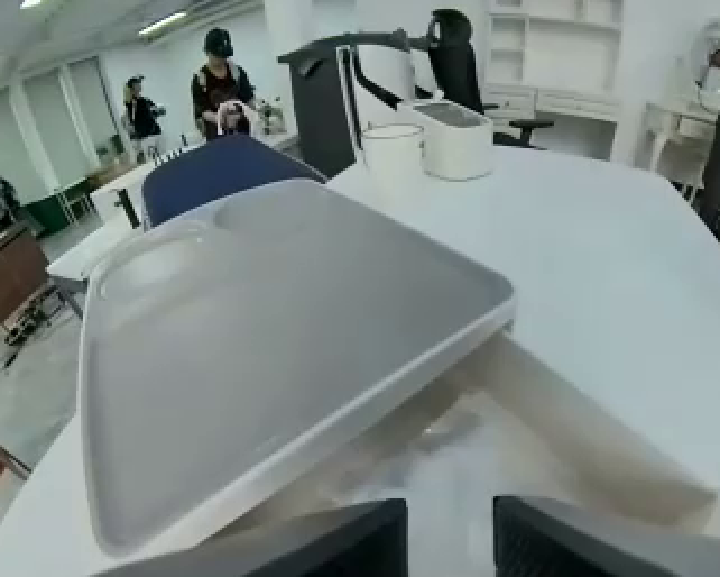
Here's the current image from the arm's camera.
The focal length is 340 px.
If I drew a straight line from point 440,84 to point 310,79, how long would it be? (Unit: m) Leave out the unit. 0.71
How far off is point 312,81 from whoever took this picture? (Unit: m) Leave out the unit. 1.80
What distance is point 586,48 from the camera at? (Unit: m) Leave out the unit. 1.95
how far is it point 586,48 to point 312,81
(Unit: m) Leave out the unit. 2.03
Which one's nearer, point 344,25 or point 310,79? point 310,79
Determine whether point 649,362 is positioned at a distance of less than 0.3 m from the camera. yes
